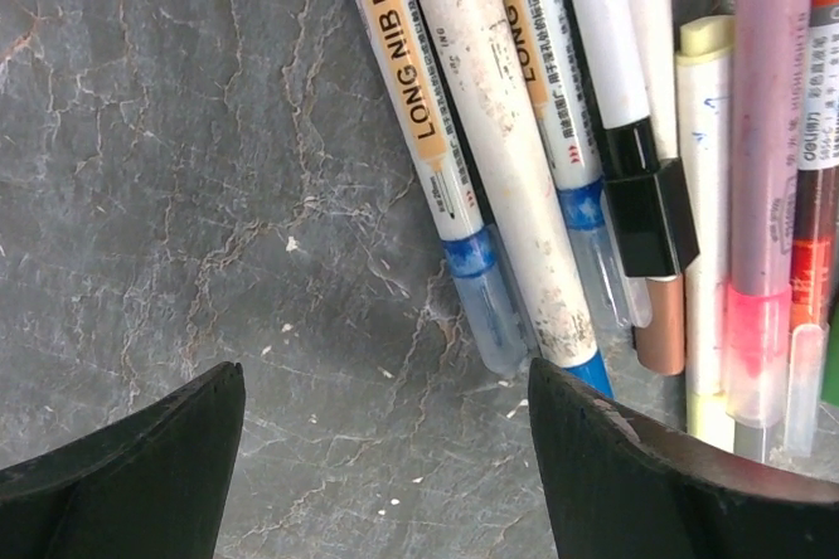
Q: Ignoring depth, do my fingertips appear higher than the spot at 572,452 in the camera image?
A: Yes.
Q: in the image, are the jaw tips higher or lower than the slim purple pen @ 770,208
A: Lower.
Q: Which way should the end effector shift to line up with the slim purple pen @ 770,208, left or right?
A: Right.
